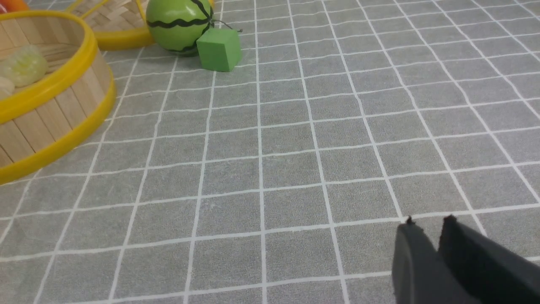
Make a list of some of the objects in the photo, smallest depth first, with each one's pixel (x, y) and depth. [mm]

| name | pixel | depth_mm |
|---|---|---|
| round wooden basket | [44, 120] | 325 |
| pale green object | [27, 65] | 388 |
| green cube | [219, 50] | 413 |
| pale green object | [176, 25] | 418 |
| round wooden basket | [116, 25] | 501 |

